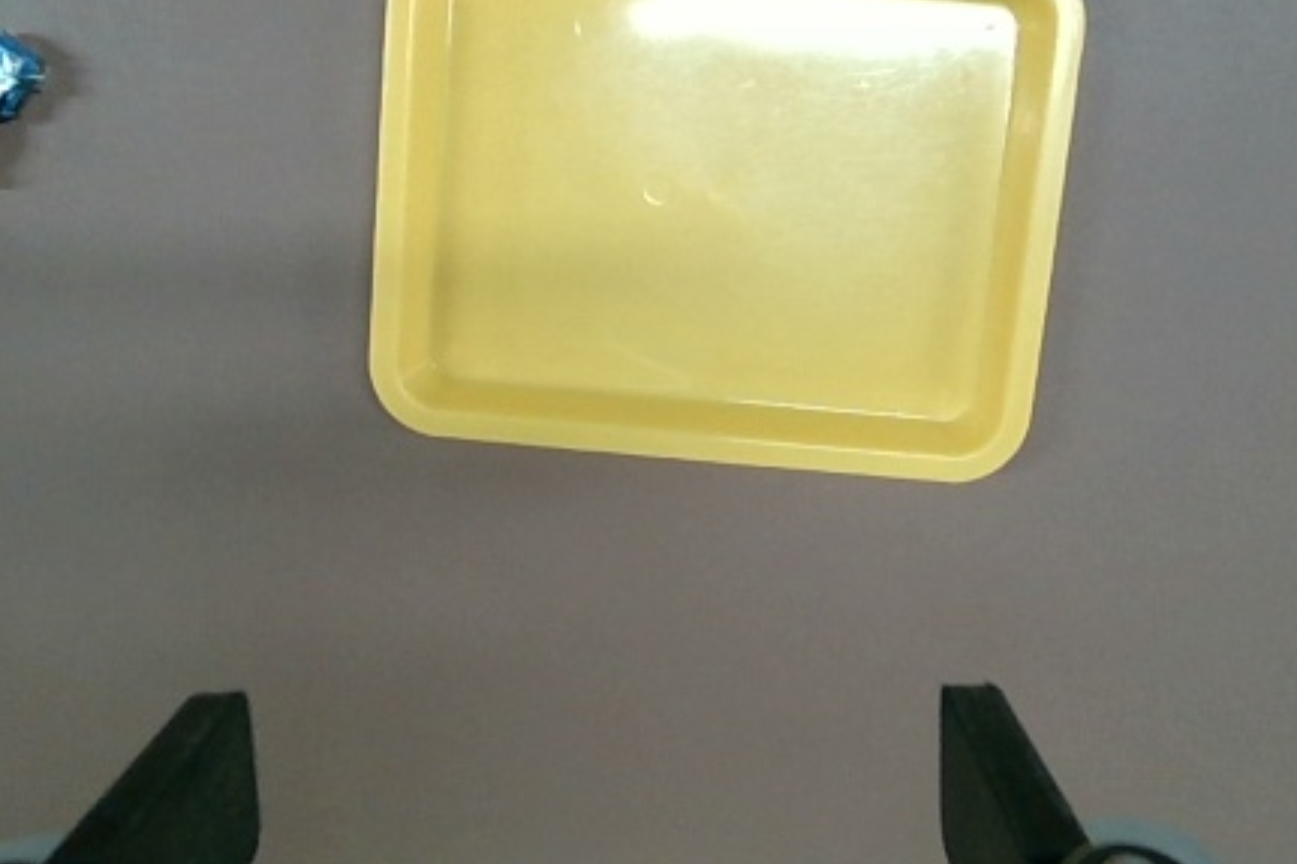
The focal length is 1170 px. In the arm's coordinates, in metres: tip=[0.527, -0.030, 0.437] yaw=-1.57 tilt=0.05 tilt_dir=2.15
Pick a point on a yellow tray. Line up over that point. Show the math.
Yellow tray: pixel (723, 176)
Where the gripper would land: (681, 277)
Error right in the image ≈ 0.022 m
Error up in the image ≈ 0.052 m
Image right, in the arm's axes = (cos(yaw), sin(yaw)) = (cos(-1.57), sin(-1.57)) = (0.001, -1.000)
Image up, in the arm's axes = (-sin(yaw), cos(yaw)) = (1.000, 0.001)
Move = error right * image right + error up * image up = 0.022 * (0.001, -1.000) + 0.052 * (1.000, 0.001) = (0.052, -0.022) m
New position = tip + move = (0.527, -0.030) + (0.052, -0.022) = (0.579, -0.052) m
Distance to move = sqrt(0.052^2 + (-0.022)^2) = 0.056 m
Already lined up (within 0.02 m)? 0.056 >= 0.02, so no
